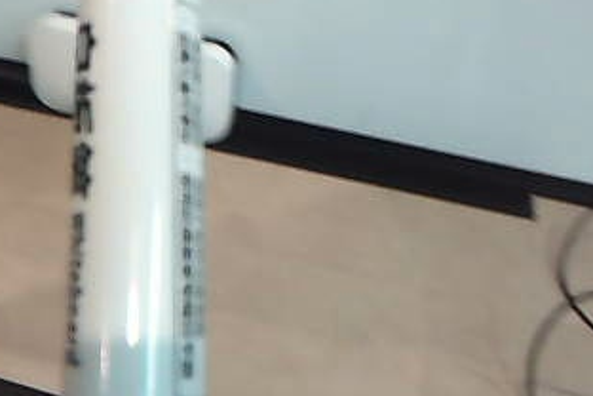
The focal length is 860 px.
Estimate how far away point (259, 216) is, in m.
1.488
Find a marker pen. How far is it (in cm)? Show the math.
Position in the image: (139, 113)
Edges: (76, 97), (200, 94)
Apparent size = sqrt((200 - 76)^2 + (97 - 94)^2) = 124 px
Real size: about 1.4 cm
Distance = focal length * real size / apparent size = 860 * 1.4 / 124 = 9.7 cm
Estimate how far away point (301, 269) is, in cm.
137.9
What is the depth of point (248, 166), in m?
1.611
